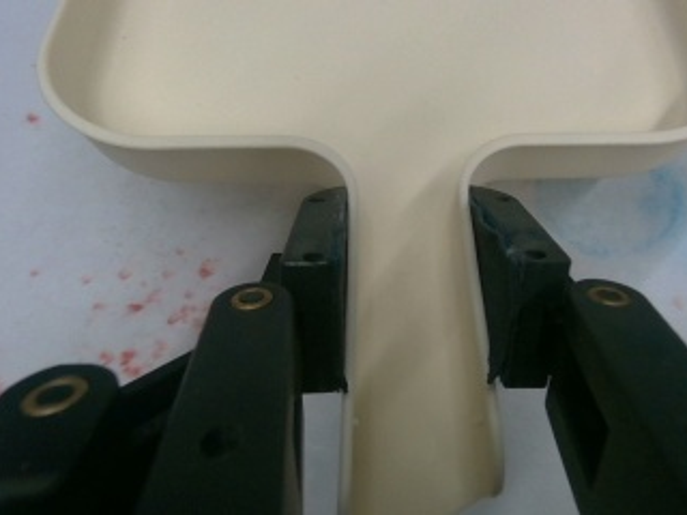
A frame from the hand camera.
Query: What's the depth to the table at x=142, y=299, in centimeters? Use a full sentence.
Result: In camera coordinates, the table at x=142, y=299 has a depth of 15.1 centimeters.
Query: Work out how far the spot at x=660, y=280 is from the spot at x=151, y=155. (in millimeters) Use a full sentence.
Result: A straight line from the spot at x=660, y=280 to the spot at x=151, y=155 would be 142 millimeters long.
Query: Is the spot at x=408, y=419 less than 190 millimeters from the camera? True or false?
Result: True.
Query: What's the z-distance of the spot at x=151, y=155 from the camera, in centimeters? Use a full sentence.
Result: Relative to the camera, the spot at x=151, y=155 sits at a depth of 9.6 centimeters.
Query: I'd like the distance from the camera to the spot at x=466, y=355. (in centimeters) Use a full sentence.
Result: The camera sees the spot at x=466, y=355 at a depth of 9.0 centimeters.
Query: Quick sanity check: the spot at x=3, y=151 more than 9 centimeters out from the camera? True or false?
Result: True.
